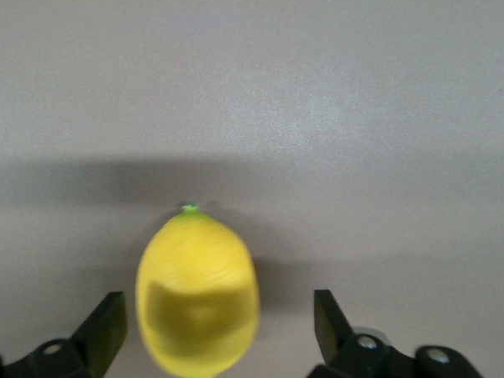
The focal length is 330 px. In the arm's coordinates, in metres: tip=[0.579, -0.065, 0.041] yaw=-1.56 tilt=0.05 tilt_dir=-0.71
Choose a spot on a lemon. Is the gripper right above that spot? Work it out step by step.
Lemon: pixel (196, 290)
Spot straight below the gripper: (220, 296)
Offset right in the picture: about -0.011 m
Offset up in the picture: about 0.008 m
Picture right, in the arm's axes = (cos(yaw), sin(yaw)) = (cos(-1.56), sin(-1.56)) = (0.011, -1.000)
Picture up, in the arm's axes = (-sin(yaw), cos(yaw)) = (1.000, 0.011)
Move = offset right * picture right + offset up * picture up = -0.011 * (0.011, -1.000) + 0.008 * (1.000, 0.011) = (0.008, 0.011) m
New position = tip + move = (0.579, -0.065) + (0.008, 0.011) = (0.587, -0.054) m
Length of the move = sqrt(0.008^2 + 0.011^2) = 0.014 m
Lined up (within 0.02 m)? 0.014 < 0.02, so yes
